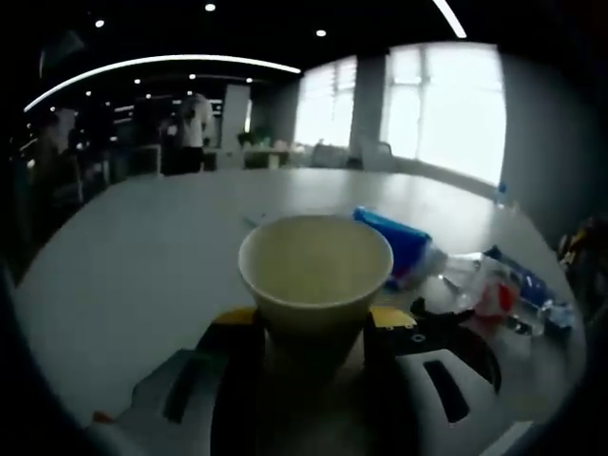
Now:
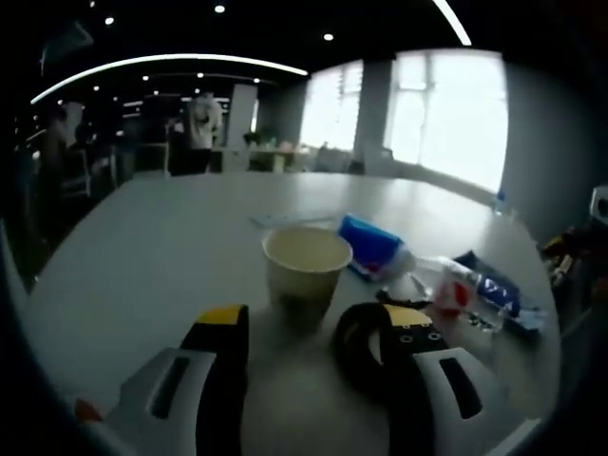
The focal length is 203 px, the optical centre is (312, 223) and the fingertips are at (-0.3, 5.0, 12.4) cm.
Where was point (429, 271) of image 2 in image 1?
[462, 270]
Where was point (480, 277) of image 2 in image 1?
[521, 276]
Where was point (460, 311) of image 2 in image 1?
[503, 316]
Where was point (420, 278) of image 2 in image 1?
[454, 280]
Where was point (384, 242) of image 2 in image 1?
[410, 239]
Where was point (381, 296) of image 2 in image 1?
[417, 305]
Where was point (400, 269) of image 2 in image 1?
[429, 270]
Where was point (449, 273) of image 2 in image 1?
[491, 272]
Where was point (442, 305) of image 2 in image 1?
[485, 311]
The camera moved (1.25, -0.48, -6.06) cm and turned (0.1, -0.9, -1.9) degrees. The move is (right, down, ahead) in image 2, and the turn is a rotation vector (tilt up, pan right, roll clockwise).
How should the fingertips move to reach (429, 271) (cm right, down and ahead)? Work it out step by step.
Match in image 1: (462, 270)
Lens distortion: too large to triangulate
Estimated depth ≈ 21.0 cm
Right of the camera ≈ 14.2 cm
Down from the camera ≈ 5.8 cm
From the fingertips = (right, down, depth) - fingertips = (14.2, 5.8, 21.0) - (-0.3, 5.0, 12.4) = (14.5, 0.8, 8.6) cm
Between the fingers? no
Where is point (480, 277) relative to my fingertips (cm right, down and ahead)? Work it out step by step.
Match in image 1: (521, 276)
Lens distortion: too large to triangulate
Estimated depth ≈ 17.8 cm
Right of the camera ≈ 20.7 cm
Down from the camera ≈ 6.7 cm
From the fingertips = (right, down, depth) - fingertips = (20.7, 6.7, 17.8) - (-0.3, 5.0, 12.4) = (21.0, 1.7, 5.4) cm
Between the fingers? no
